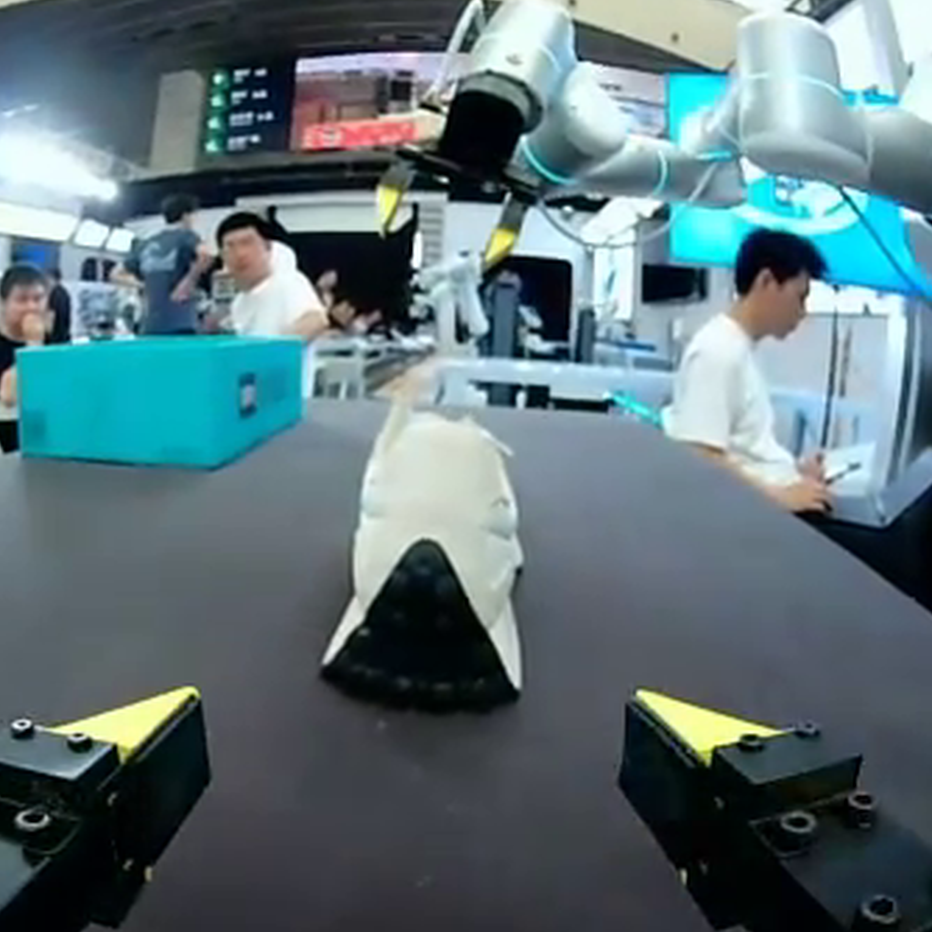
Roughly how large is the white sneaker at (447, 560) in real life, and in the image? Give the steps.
Real size ≈ 12.7 cm
Edge pixels: (415, 705), (478, 422)
Size in pixels = √((478 − 415)² + (705 − 422)²) = 290 px
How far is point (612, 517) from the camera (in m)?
0.54
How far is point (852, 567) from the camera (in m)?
0.41
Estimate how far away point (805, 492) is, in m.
1.17
